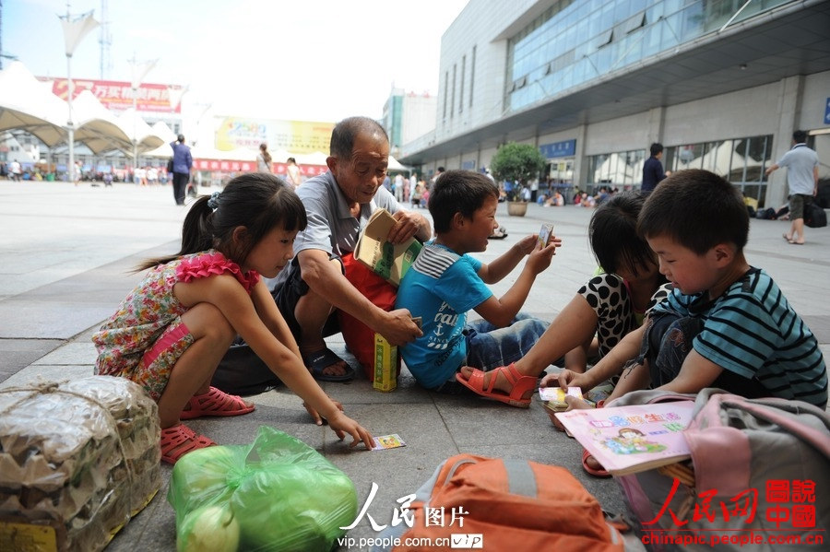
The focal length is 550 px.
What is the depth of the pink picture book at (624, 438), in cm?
126.0
